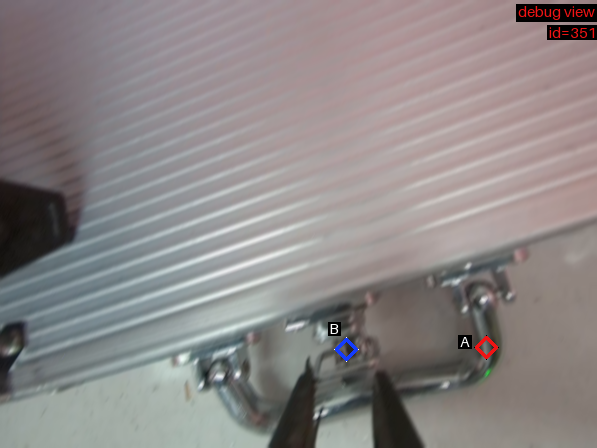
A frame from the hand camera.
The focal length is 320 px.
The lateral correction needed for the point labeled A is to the right.
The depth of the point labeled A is 12 centimeters.
